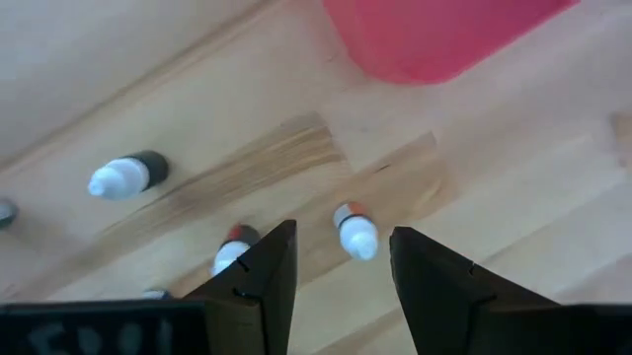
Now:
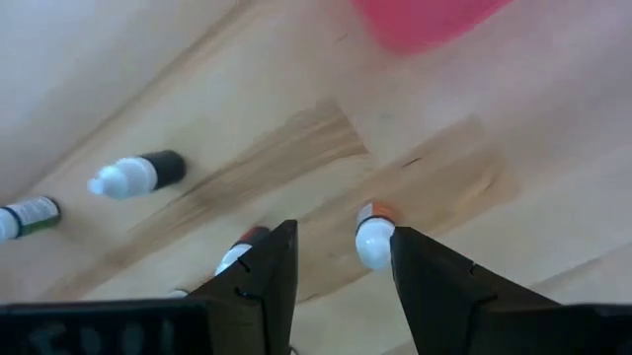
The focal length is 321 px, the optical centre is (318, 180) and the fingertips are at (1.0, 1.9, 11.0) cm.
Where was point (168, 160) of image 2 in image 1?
[155, 161]
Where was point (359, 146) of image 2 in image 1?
[336, 154]
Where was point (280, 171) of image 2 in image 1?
[264, 174]
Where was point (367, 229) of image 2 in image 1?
[349, 226]
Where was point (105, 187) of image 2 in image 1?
[104, 189]
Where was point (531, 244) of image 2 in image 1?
[469, 235]
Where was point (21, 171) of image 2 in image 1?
out of view
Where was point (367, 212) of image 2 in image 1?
[345, 211]
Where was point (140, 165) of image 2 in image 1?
[136, 166]
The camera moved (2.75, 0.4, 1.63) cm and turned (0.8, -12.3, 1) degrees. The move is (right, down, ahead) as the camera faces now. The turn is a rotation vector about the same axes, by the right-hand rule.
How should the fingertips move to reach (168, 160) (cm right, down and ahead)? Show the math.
Match in image 1: (155, 161)
Lens distortion: small
With the camera's turn undone = (155, 161) rotated by (-0.8, 12.3, -1) degrees = (234, 169)
Disparity in x = 234 - 168 = 66 px
Pixels from centre = 234 - 318 = -84 px
Depth = (focal length * move right - pixels from centre * move ahead) / disparity = (321 * 2.75 - (-84) * 1.63) / 66 = (882.75 - (-136.92)) / 66 = 1019.67 / 66 = 15.4 cm
Right of the camera = (x - centre x) * depth / focal length = (168 - 318) * 15.4 / 321 = -7.2 cm
Down from the camera = (y - centre y) * depth / focal length = (160 - 180) * 15.4 / 321 = -1.0 cm
From the fingertips = (right, down, depth) - fingertips = (-7.2, -1.0, 15.4) - (1.0, 1.9, 11.0) = (-8.2, -2.9, 4.4) cm
Between the fingers? no
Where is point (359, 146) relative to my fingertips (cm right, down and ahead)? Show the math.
Match in image 1: (336, 154)
Lens distortion: small
With the camera's turn undone = (336, 154) rotated by (-0.8, 12.3, -1) degrees = (407, 157)
Disparity in x = 407 - 359 = 48 px
Pixels from centre = 407 - 318 = 89 px
Depth = (focal length * move right - pixels from centre * move ahead) / disparity = (321 * 2.75 - 89 * 1.63) / 48 = (882.75 - 145.07) / 48 = 737.68 / 48 = 15.4 cm
Right of the camera = (x - centre x) * depth / focal length = (359 - 318) * 15.4 / 321 = 2.0 cm
Down from the camera = (y - centre y) * depth / focal length = (146 - 180) * 15.4 / 321 = -1.6 cm
From the fingertips = (right, down, depth) - fingertips = (2.0, -1.6, 15.4) - (1.0, 1.9, 11.0) = (1.0, -3.5, 4.4) cm
Between the fingers? no
